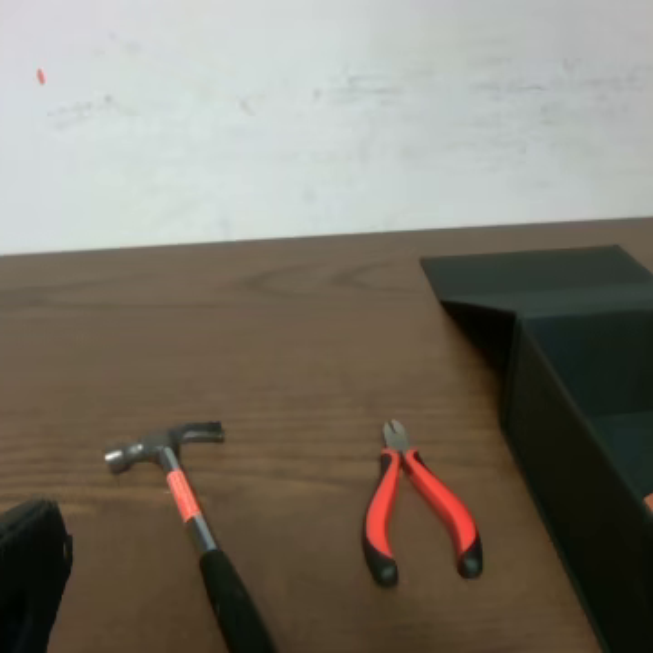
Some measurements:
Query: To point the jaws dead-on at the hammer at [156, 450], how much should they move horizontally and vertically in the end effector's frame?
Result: The gripper should go 11.6 centimeters left and 14.1 centimeters down.
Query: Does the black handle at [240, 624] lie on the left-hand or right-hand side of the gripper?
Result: Left!
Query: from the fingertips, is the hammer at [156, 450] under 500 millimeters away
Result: yes
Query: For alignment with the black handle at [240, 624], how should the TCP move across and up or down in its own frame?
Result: Go 4.9 centimeters left and 15.0 centimeters down.
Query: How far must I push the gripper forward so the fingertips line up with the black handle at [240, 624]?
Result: Roughly 9.7 centimeters ahead of the tips.
